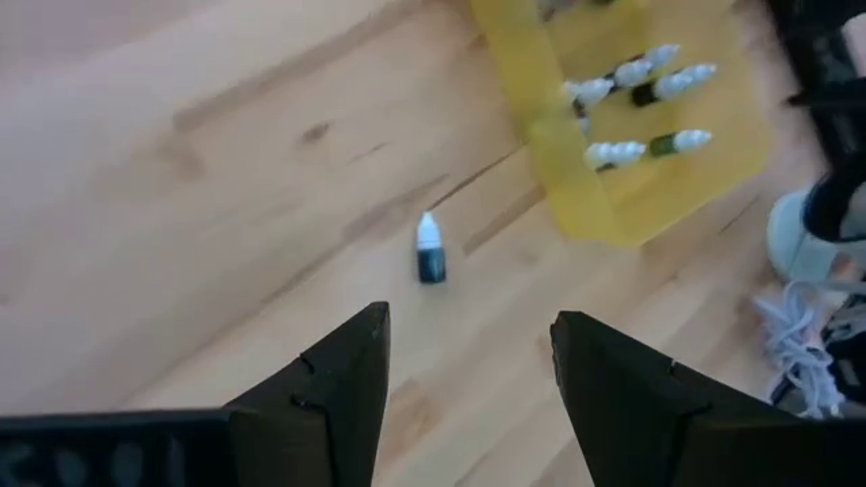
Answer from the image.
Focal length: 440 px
The TCP must translate sideways to align with the yellow tray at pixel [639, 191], by 16.8 cm right.
Lining up the fingers on the small bottle at pixel [684, 141] means moving them 19.4 cm right and 1.5 cm up.
Along the tool axis, the yellow tray sits beyond the tool tip by 28.4 cm.
